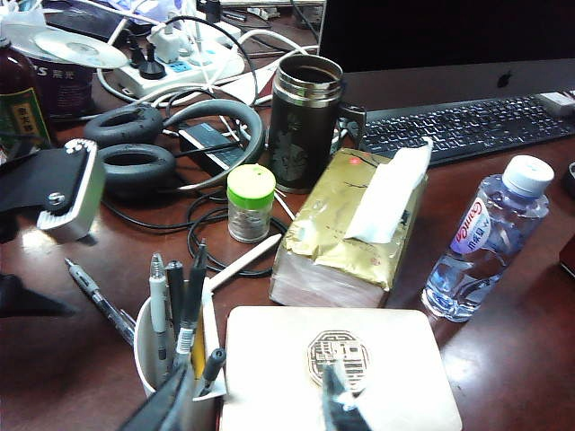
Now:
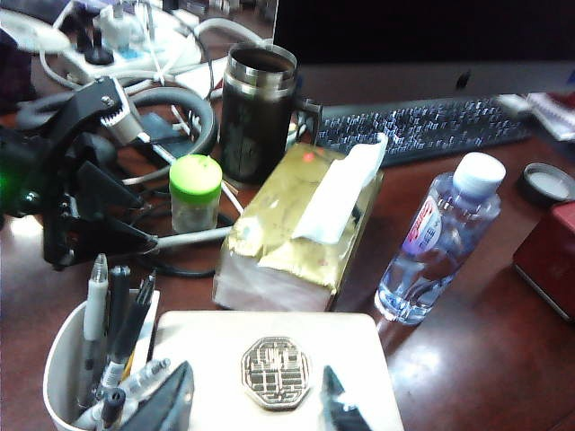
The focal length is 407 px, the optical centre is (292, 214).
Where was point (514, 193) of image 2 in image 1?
[559, 192]
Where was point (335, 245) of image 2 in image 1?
[386, 246]
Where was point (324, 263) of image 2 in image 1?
[376, 262]
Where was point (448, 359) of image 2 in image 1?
[497, 355]
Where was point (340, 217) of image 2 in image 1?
[390, 219]
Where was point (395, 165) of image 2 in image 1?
[438, 166]
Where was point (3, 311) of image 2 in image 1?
[84, 307]
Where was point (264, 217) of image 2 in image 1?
[317, 220]
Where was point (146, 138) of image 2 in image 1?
[200, 148]
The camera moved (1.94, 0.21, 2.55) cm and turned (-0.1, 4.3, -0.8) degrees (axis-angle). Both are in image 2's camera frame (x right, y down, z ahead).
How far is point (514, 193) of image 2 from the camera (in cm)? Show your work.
Match in image 1: (559, 192)
Lens distortion: small
With the camera's turn undone = (559, 192) rotated by (0.1, -4.3, 0.8) degrees = (518, 196)
Shift in x = 518 − 514 = 4 px, too small to triangulate
Depth by eye ≈ 62.2 cm
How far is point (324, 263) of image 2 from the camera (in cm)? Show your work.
Match in image 1: (376, 262)
Lens distortion: small
With the camera's turn undone = (376, 262) rotated by (0.1, -4.3, 0.8) degrees = (344, 262)
Shift in x = 344 − 324 = 20 px
Pixels from centre = 344 − 292 = 52 px
Depth = (focal length × move right − pixels from centre × move ahead) ÷ shift = (407 × 1.94 − 52 × 2.55) ÷ 20 = (789.58 − 132.6) ÷ 20 = 656.98 ÷ 20 = 32.8 cm
